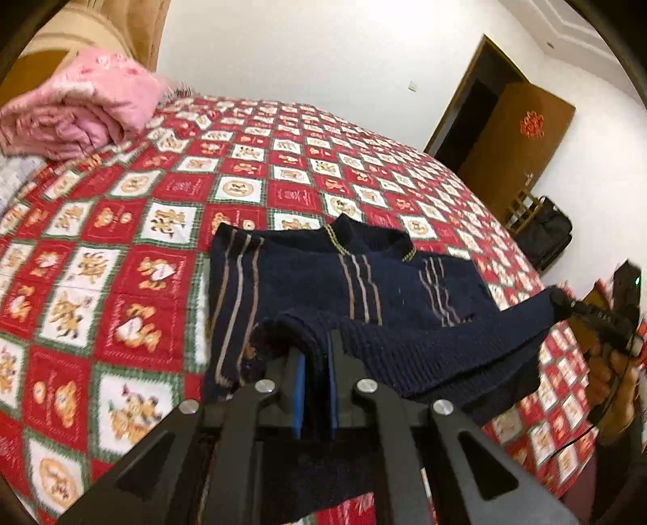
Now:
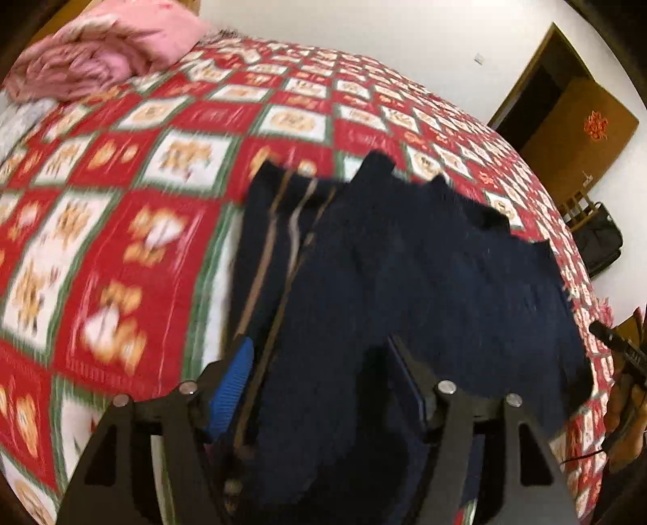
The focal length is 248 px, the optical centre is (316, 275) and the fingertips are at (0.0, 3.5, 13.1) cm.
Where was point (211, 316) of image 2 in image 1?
[198, 318]
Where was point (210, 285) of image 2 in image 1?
[195, 301]
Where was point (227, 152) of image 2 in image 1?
[195, 216]
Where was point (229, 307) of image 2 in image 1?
[207, 314]
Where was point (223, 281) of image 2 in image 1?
[203, 299]
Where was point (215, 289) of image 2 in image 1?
[199, 304]
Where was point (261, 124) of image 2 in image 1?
[216, 192]
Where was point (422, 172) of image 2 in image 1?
[336, 212]
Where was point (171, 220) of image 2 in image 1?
[166, 264]
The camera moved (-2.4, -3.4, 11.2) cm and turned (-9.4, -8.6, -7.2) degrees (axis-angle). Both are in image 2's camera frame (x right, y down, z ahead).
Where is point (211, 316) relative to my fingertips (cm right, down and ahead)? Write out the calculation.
Match in image 1: (198, 318)
Lens distortion: small
Corrected for the turn = (198, 318) rotated by (9.4, 8.6, 7.2) degrees = (240, 264)
Disparity in y = 264 - 316 = -52 px
Pixels from centre = 264 - 275 = -11 px
Depth = (focal length · move down - pixels from centre · move ahead) / disparity = (248 · (-3.4) - (-11) · 11.2) / (-52) = (-843.2 - (-123.2)) / (-52) = -720 / (-52) = 13.8 cm
Right of the camera ≈ -6.3 cm
Down from the camera ≈ 2.4 cm
From the fingertips = (right, down, depth) - fingertips = (-6.3, 2.4, 13.8) - (0.0, 3.5, 13.1) = (-6.3, -1.1, 0.7) cm
If I closed now, would that point be between the fingertips? no
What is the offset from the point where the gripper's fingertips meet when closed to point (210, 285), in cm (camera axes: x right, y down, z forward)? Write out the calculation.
Match in image 1: (195, 301)
Lens distortion: small
Corrected for the turn = (195, 301) rotated by (9.4, 8.6, 7.2) degrees = (238, 248)
Disparity in y = 248 - 285 = -37 px
Pixels from centre = 248 - 275 = -27 px
Depth = (focal length · move down - pixels from centre · move ahead) / disparity = (248 · (-3.4) - (-27) · 11.2) / (-37) = (-843.2 - (-302.4)) / (-37) = -540.8 / (-37) = 14.6 cm
Right of the camera ≈ -6.7 cm
Down from the camera ≈ 0.7 cm
From the fingertips = (right, down, depth) - fingertips = (-6.7, 0.7, 14.6) - (0.0, 3.5, 13.1) = (-6.7, -2.8, 1.5) cm
If I closed now, would that point be between the fingertips? no
